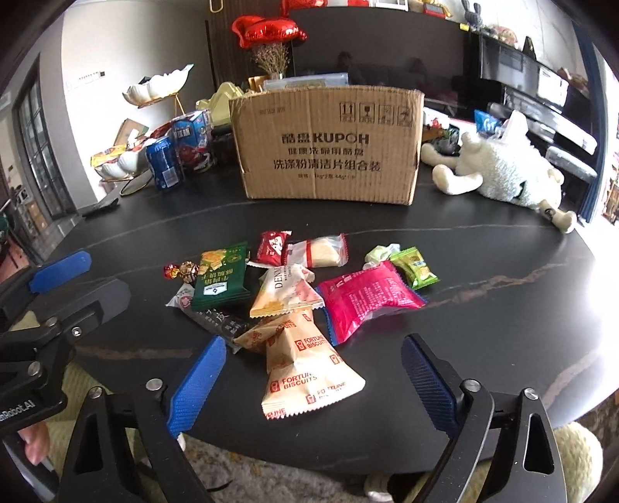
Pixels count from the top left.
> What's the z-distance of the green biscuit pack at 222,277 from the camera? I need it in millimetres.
196 millimetres.
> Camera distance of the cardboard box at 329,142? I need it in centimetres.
24.8 centimetres.
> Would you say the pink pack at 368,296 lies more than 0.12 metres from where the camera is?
Yes.
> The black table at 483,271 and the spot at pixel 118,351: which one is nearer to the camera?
The spot at pixel 118,351.
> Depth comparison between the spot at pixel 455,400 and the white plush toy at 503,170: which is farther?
The white plush toy at 503,170.
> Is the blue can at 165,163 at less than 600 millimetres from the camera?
Yes.
